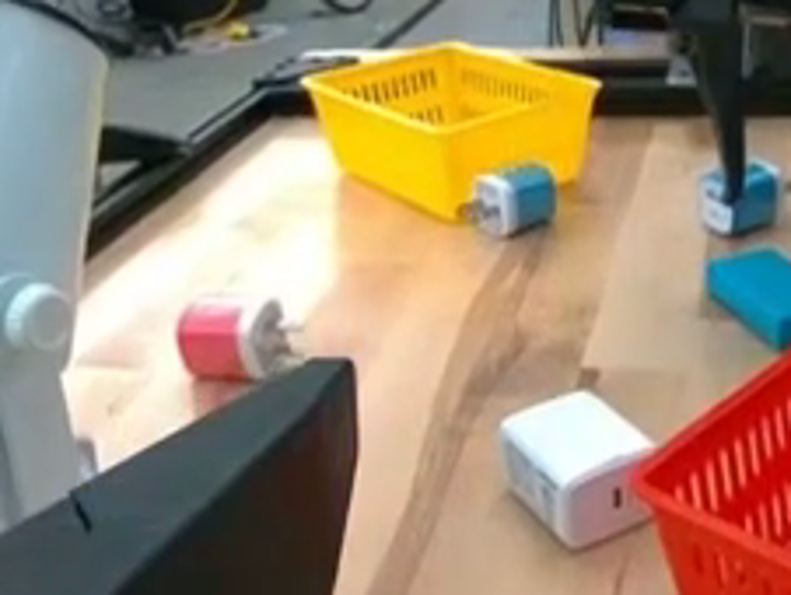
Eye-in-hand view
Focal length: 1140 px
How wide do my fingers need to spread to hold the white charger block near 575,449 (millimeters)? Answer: Just about 52 millimeters.
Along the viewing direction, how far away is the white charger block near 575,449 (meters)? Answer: Around 0.362 meters.
